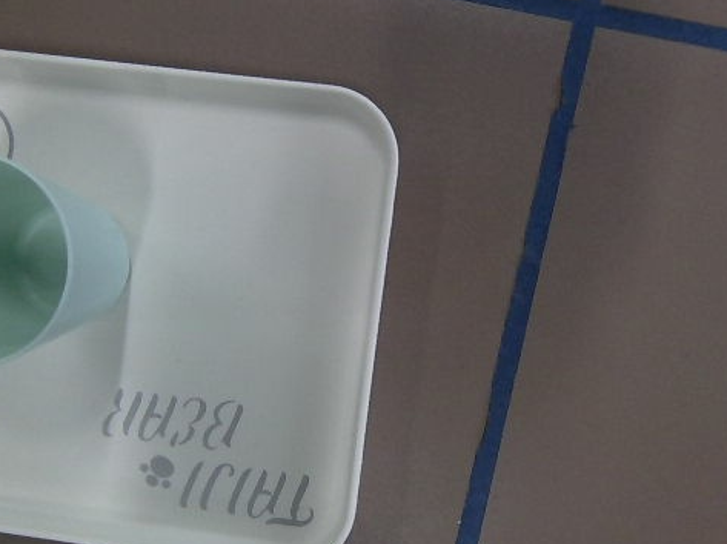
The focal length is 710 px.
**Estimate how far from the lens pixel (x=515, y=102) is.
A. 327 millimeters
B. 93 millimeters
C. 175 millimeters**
A. 327 millimeters

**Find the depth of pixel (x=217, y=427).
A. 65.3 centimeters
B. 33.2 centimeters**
B. 33.2 centimeters

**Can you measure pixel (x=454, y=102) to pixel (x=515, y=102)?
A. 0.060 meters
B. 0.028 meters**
B. 0.028 meters

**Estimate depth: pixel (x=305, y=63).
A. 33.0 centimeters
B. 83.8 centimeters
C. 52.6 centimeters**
A. 33.0 centimeters

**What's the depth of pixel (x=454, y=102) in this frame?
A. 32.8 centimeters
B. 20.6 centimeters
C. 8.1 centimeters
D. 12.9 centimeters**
A. 32.8 centimeters

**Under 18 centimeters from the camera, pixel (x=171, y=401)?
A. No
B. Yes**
A. No

